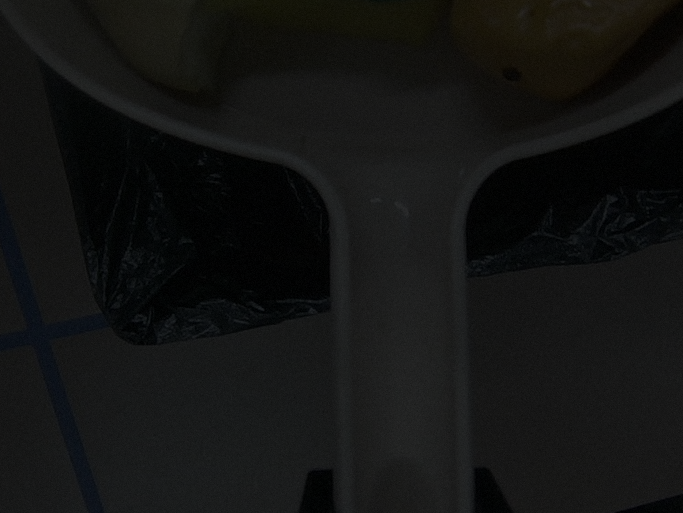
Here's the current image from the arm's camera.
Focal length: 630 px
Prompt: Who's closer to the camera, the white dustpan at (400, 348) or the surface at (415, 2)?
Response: The white dustpan at (400, 348) is the nearer one.

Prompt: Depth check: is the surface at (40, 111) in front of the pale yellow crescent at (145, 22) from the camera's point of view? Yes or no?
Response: no

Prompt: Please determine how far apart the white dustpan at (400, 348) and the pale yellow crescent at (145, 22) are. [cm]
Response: About 12.6 centimeters.

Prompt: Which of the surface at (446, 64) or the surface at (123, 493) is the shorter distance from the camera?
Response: The surface at (446, 64) is in front.

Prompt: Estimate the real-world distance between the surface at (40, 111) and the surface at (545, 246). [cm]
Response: I'd say 28.8 centimeters.

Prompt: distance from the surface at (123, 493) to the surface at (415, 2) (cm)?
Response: Close to 36.0 centimeters.

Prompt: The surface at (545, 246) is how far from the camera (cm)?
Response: That's 29.1 centimeters.

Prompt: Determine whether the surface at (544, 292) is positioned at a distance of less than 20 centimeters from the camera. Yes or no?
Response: no

